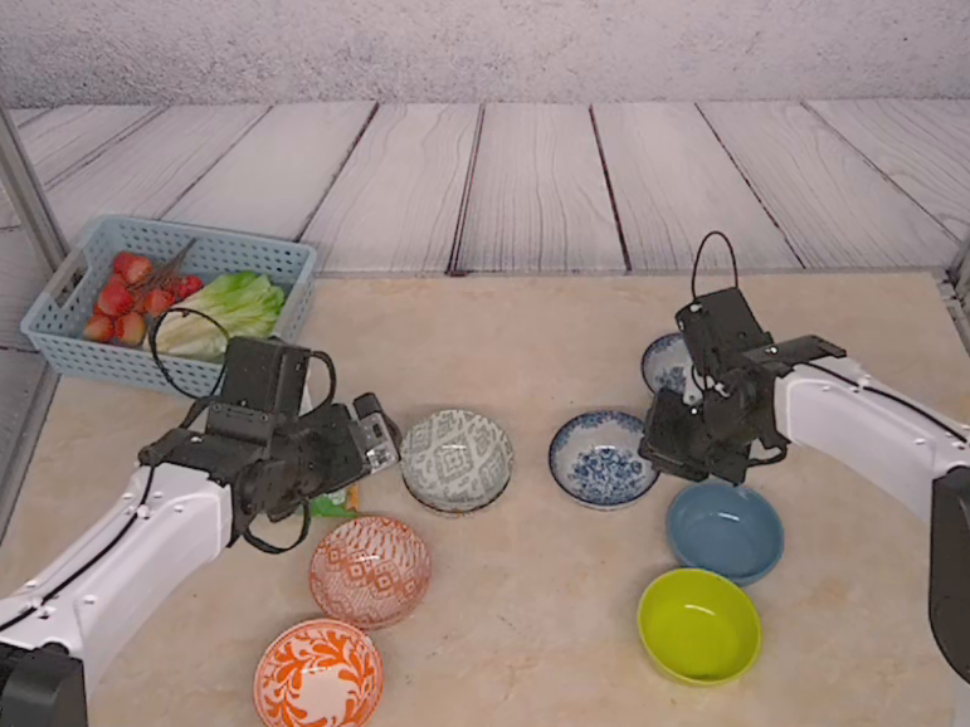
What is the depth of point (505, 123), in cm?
109.9
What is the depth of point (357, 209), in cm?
119.4
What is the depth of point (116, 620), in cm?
51.2
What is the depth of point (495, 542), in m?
0.98
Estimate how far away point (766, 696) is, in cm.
88.8
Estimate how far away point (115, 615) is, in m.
0.51
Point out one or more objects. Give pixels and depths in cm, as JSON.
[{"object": "red diamond pattern bowl", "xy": [369, 572], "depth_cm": 95.5}, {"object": "orange floral bowl", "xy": [320, 682], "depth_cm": 88.1}, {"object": "red strawberries", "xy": [133, 292], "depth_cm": 116.5}]
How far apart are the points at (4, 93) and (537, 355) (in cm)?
67.8
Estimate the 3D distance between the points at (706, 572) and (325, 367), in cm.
43.4
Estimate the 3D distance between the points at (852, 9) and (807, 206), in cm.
26.7
